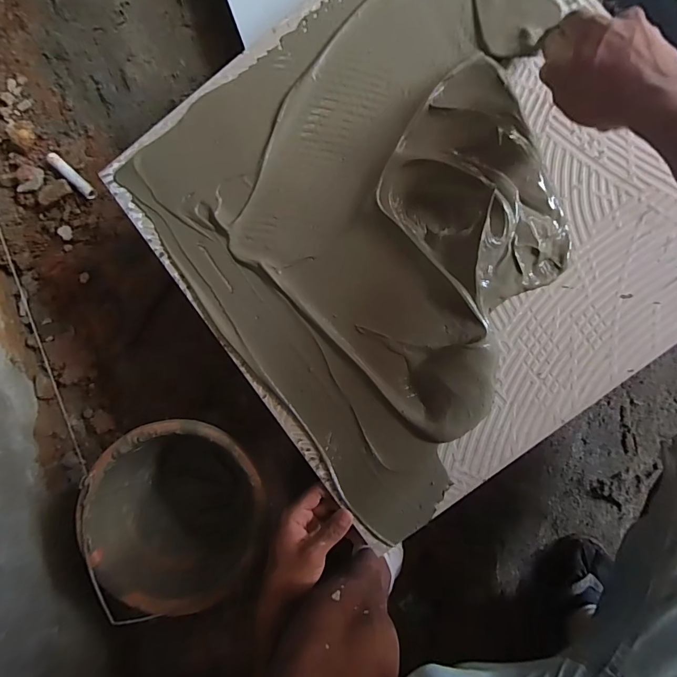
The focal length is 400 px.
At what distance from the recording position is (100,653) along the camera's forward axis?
1.943 feet

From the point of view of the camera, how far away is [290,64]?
492mm

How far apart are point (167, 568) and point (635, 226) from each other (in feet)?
2.643

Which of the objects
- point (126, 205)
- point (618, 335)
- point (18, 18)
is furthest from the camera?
point (18, 18)

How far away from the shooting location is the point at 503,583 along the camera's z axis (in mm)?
651

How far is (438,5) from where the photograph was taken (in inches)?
18.72

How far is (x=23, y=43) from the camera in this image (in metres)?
0.703

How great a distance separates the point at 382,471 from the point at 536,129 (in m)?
0.440

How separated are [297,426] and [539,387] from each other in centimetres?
28.7

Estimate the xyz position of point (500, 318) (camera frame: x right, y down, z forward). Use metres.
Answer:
(0.190, -0.024, 0.464)

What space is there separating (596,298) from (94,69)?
86.2 cm

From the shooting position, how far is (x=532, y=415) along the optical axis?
456mm

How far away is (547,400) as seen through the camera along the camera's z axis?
1.491 feet

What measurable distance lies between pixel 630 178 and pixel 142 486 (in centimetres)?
78.6

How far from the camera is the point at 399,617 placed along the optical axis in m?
0.677

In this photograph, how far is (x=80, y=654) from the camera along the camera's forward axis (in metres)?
0.569

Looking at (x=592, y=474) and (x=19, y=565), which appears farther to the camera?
(x=592, y=474)

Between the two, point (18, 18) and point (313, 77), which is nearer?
point (313, 77)

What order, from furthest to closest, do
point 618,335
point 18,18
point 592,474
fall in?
point 18,18 > point 592,474 > point 618,335

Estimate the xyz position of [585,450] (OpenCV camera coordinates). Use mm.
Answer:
(394, 179, 632)

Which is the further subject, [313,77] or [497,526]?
[497,526]

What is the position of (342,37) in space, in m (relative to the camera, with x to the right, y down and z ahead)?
(0.005, -0.369, 0.487)

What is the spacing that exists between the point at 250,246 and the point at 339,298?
12.9 cm
